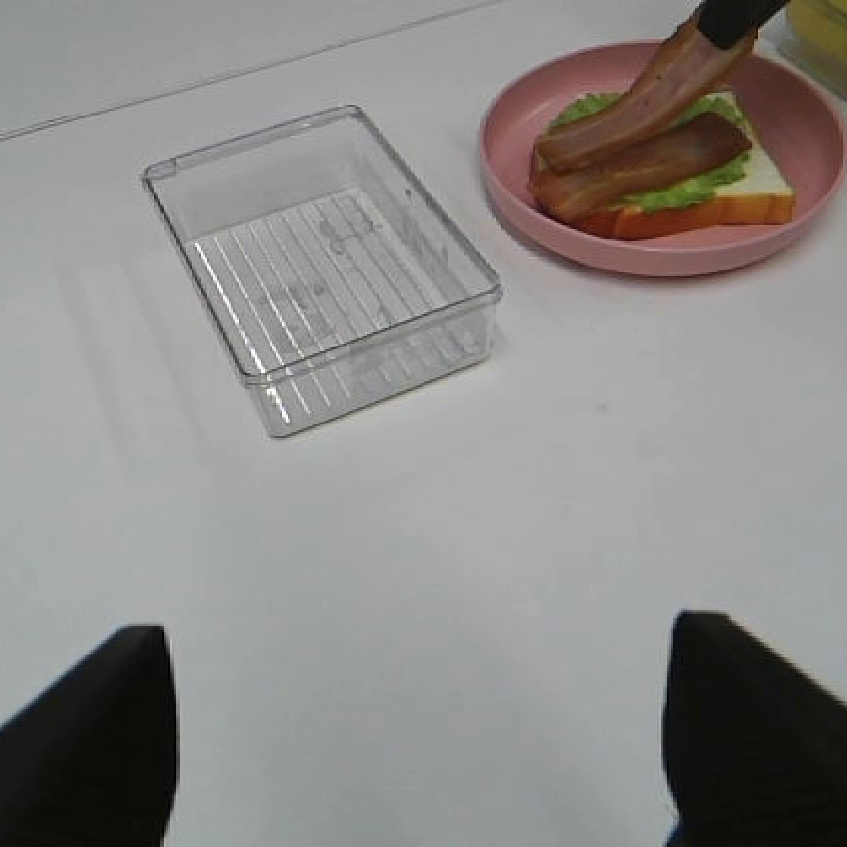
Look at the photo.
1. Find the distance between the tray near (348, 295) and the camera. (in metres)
0.542m
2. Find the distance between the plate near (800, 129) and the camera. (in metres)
0.585m
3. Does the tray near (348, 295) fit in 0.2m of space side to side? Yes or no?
Yes
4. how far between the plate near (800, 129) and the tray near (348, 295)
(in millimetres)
289mm
